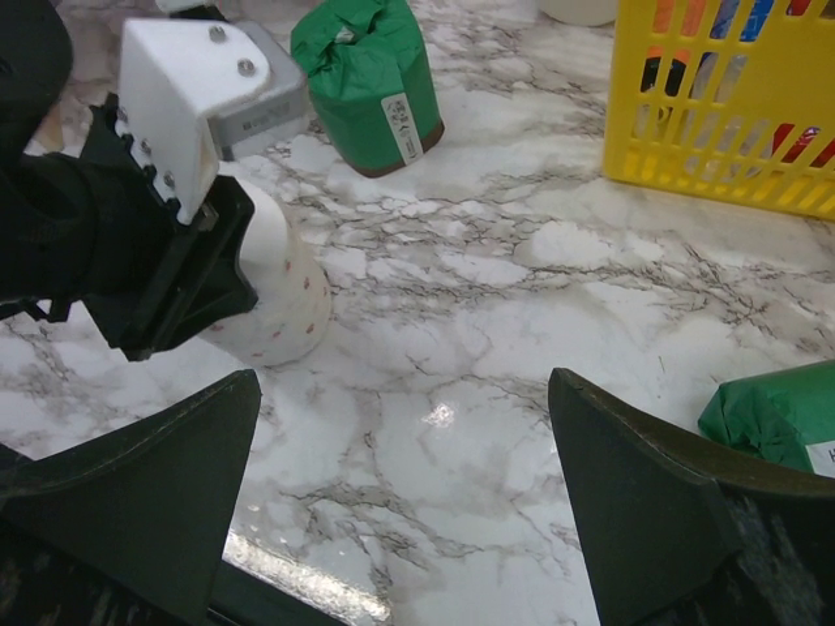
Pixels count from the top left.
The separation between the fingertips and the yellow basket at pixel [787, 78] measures 30.2 centimetres.
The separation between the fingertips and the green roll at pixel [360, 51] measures 32.0 centimetres.
